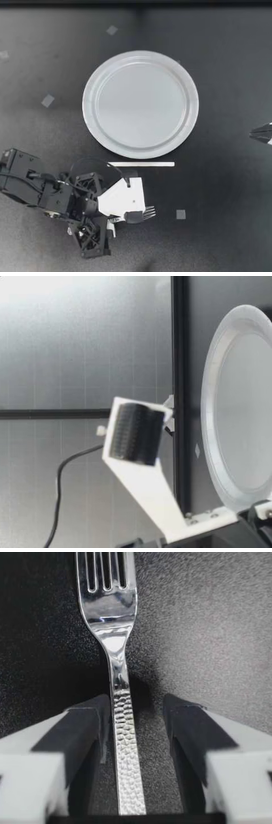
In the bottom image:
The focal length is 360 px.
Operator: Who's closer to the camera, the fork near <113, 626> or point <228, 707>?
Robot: the fork near <113, 626>
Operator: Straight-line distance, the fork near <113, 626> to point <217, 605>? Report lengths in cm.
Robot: approx. 4.8 centimetres
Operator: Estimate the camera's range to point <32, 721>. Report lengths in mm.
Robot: approx. 159 millimetres
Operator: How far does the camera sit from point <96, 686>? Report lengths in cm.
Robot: approx. 16.0 centimetres
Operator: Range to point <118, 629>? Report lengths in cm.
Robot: approx. 15.1 centimetres
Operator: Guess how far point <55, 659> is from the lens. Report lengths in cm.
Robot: approx. 15.3 centimetres
